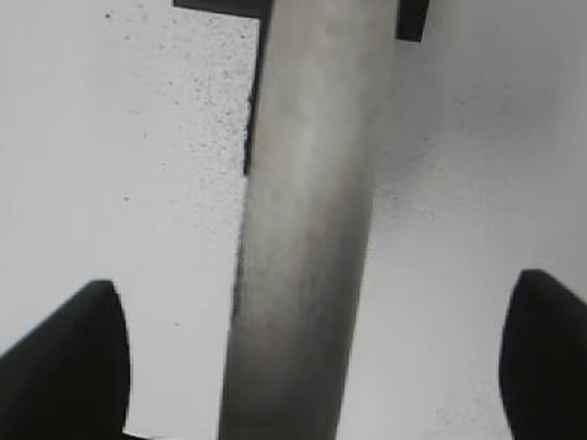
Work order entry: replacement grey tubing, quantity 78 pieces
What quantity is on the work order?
The work order lists 78 pieces.
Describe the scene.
A long, grey, rounded bar-like object runs from the top to the bottom of the view, over a pale surface with dark specks. Dark, blurry shapes, likely gripper fingers, show at the lower left and right edges. A black piece is partly visible behind the bar at the top.
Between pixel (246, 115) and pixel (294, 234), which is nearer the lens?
pixel (294, 234)
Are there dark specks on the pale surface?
Yes, there are.
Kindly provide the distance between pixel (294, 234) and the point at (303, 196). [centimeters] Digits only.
0.6
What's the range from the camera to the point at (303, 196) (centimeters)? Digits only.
9.9
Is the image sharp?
No, it looks soft, and the dark shapes at the lower sides are especially blurry.
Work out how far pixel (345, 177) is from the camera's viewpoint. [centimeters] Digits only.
9.9
